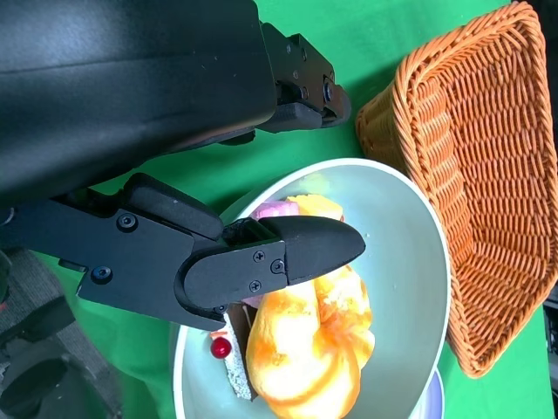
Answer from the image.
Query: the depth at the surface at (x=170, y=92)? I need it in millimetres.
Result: Around 68 mm.
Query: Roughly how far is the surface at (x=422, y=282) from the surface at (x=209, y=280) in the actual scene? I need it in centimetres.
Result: Around 22 cm.
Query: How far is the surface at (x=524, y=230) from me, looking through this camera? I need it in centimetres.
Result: Around 38 cm.
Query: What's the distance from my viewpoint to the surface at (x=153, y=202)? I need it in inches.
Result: Around 3 in.
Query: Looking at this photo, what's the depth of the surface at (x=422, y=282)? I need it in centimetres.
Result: Around 27 cm.
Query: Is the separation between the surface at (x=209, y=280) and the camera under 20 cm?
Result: Yes.
